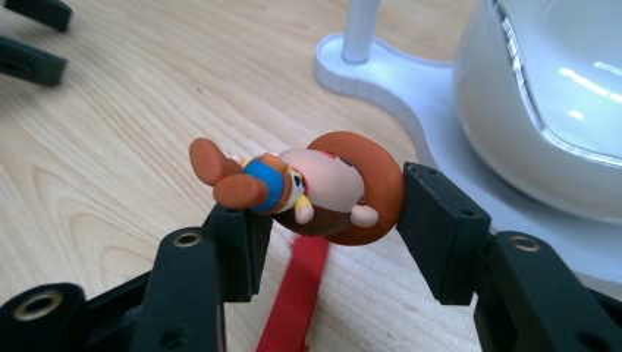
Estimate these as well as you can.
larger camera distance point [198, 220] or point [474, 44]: point [198, 220]
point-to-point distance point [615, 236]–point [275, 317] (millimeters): 165
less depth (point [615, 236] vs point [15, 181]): point [615, 236]
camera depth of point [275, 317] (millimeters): 134
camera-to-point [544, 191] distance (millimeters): 130
